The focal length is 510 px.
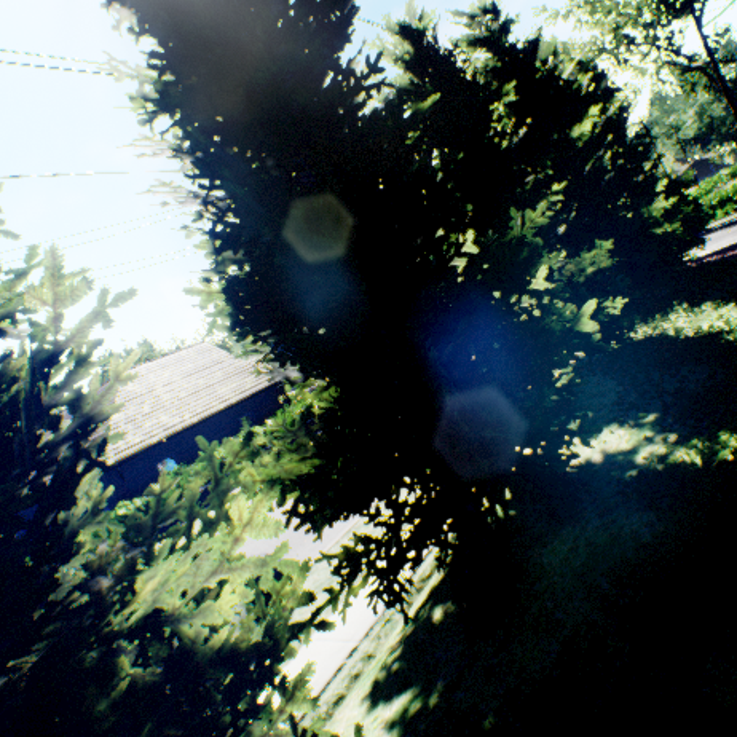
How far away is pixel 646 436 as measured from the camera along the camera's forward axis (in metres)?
7.22

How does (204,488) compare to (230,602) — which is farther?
(204,488)

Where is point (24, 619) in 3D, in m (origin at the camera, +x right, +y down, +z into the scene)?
(-1.95, 1.41, 3.17)

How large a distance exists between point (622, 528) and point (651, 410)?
2823 millimetres

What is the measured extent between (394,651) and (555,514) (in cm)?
271

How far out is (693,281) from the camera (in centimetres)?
1184

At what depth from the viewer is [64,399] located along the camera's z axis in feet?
11.3

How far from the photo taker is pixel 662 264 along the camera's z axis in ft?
45.6

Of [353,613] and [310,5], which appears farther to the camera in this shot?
[353,613]

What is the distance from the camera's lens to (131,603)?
9.94 ft

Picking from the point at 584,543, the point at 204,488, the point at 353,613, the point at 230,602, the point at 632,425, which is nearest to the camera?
the point at 230,602

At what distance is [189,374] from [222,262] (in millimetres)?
24603

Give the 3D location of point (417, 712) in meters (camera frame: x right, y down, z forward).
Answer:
(0.51, 3.46, 5.59)

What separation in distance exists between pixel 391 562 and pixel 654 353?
6.96m

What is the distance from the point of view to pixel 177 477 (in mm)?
4187

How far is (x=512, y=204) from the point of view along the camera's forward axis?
1083cm

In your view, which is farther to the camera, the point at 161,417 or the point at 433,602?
the point at 161,417

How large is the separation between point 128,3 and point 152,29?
78cm

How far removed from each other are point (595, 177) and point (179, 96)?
1320 cm

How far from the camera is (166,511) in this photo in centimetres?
401

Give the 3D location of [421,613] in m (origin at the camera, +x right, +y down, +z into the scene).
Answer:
(0.73, 3.19, 7.11)

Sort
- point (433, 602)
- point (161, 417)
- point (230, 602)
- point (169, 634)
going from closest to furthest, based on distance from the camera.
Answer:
1. point (230, 602)
2. point (169, 634)
3. point (433, 602)
4. point (161, 417)

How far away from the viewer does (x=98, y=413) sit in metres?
3.75
